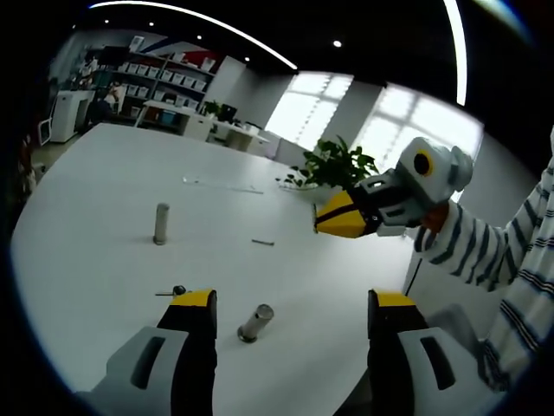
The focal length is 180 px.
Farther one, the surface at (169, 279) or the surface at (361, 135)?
the surface at (361, 135)
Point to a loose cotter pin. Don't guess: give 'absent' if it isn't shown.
(262, 243)
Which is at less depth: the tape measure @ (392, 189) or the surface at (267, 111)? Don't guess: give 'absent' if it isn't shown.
absent
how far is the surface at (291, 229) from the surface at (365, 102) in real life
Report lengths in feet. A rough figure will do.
10 feet
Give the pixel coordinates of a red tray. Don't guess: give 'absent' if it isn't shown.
absent
